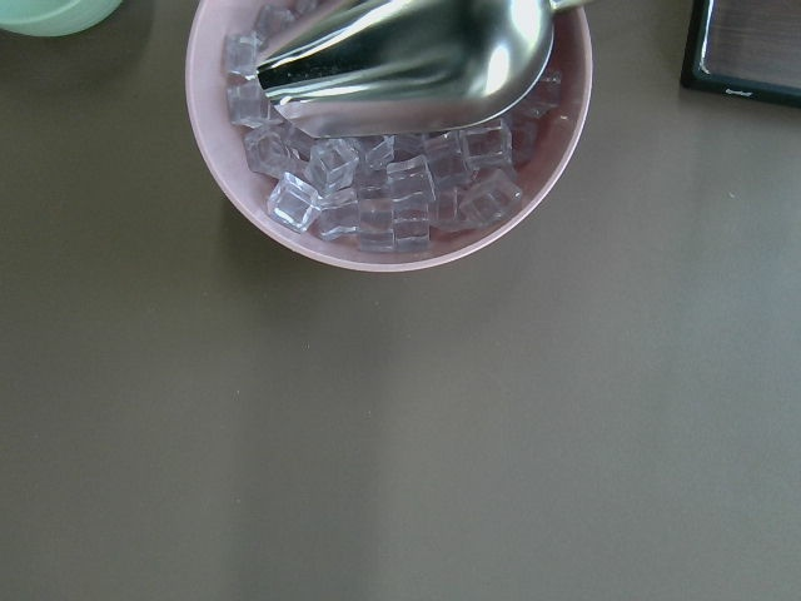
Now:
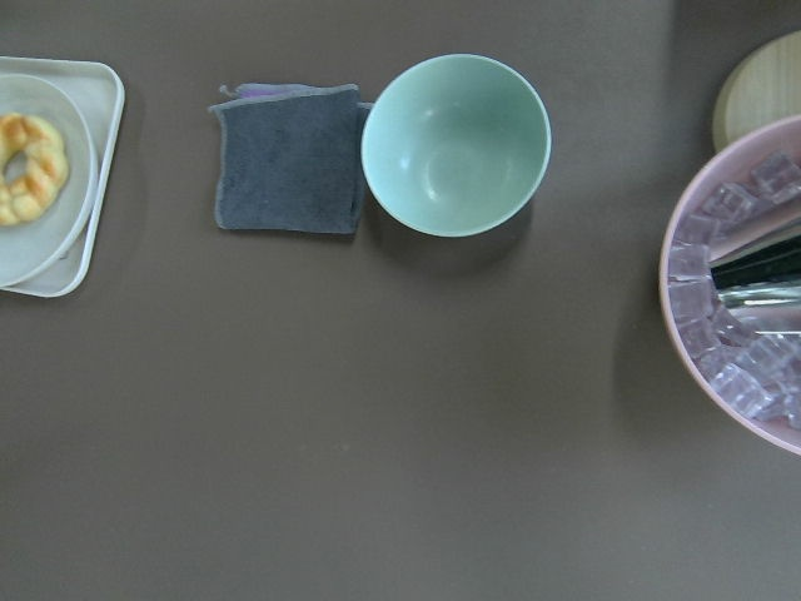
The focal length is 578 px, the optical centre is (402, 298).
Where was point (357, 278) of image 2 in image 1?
out of view
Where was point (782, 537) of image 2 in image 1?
[379, 379]
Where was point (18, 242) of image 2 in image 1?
out of view
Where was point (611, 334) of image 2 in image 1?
hidden
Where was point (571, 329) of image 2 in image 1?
[184, 159]
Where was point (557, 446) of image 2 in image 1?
[160, 287]
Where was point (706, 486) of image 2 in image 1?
[309, 328]
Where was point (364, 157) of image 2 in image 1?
out of view
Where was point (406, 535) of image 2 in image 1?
out of view
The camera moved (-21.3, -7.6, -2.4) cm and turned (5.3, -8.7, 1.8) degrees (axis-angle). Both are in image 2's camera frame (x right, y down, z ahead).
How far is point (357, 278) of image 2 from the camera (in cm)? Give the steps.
Match in image 1: out of view, so can't triangulate
Depth by eye ≈ 47.1 cm
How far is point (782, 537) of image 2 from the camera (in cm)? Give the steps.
Match in image 1: (379, 379)
Lens distortion: small
Corrected for the turn = (379, 379) rotated by (-5.3, 8.7, -1.8) degrees = (471, 434)
Disparity in x = 471 - 782 = -311 px
Pixels from centre = 471 - 402 = 69 px
Depth = (focal length * move right - pixels from centre * move ahead) / disparity = (578 * (-21.3) - 69 * (-2.4)) / (-311) = (-12311.4 - (-165.6)) / (-311) = -12145.8 / (-311) = 39.1 cm
